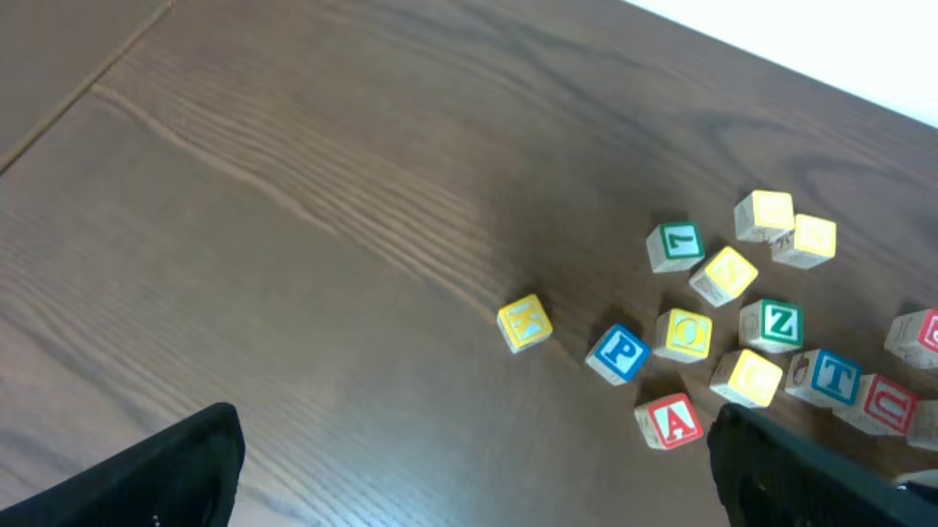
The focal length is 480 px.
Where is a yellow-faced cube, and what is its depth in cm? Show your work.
Pixel: (525, 327)
Endpoints: (503, 333), (544, 313)
Size in the image = √((544 − 503)² + (333 − 313)²) = 46 px
True size ≈ 3.3 cm
Distance = focal length × true size ÷ size in the image = 480 × 3.3 ÷ 46 = 34.4 cm
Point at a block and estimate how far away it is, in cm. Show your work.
Pixel: (727, 273)
Endpoints: (705, 296), (743, 257)
Size in the image = √((743 − 705)² + (296 − 257)²) = 54 px
True size ≈ 3.9 cm
Distance = focal length × true size ÷ size in the image = 480 × 3.9 ÷ 54 = 34.7 cm
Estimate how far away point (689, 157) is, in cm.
41.6
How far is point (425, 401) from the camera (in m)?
0.351
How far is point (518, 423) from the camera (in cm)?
34.6
